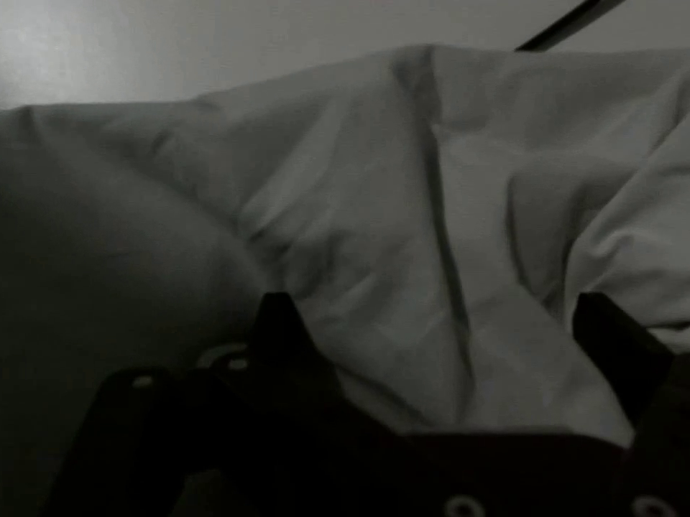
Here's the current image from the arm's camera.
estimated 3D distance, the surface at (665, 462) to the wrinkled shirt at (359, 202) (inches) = 4.1
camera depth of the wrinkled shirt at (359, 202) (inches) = 6.3
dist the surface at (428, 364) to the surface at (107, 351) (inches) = 3.8
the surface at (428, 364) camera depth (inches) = 5.9
